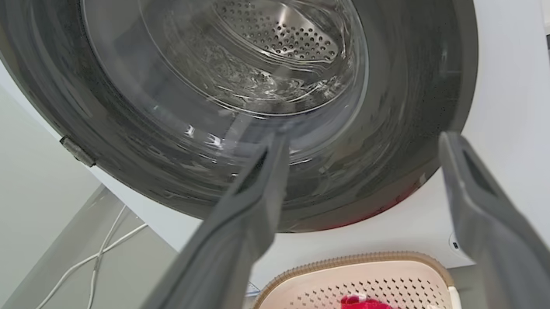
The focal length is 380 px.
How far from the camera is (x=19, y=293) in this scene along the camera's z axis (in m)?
1.371

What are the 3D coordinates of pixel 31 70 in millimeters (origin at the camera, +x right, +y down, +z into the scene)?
(-261, -93, 469)

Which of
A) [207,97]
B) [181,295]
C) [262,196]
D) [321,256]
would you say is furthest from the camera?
[321,256]

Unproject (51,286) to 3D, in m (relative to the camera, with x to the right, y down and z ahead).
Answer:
(-0.652, 0.390, 1.320)

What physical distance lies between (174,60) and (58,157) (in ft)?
3.526

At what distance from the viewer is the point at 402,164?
410 mm

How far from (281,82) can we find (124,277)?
0.883 m

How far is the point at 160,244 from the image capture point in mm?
1176

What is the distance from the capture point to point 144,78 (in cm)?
49.6

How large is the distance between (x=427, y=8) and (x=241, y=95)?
27.7 centimetres

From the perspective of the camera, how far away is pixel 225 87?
0.503 metres

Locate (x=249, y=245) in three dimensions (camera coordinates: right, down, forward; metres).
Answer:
(-0.005, 0.020, 0.090)

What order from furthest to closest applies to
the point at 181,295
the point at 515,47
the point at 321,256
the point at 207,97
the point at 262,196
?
the point at 321,256 → the point at 207,97 → the point at 515,47 → the point at 262,196 → the point at 181,295

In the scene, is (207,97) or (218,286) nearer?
(218,286)

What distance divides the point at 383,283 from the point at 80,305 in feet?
2.984

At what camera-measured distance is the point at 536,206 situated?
0.452 m

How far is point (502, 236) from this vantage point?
7.5cm

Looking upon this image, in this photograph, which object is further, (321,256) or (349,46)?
(321,256)

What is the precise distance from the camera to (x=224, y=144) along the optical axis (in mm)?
520

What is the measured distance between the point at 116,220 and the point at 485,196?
146.6 centimetres

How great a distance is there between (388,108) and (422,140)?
48mm

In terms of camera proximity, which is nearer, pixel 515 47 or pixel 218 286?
pixel 218 286

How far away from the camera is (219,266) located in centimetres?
8.1
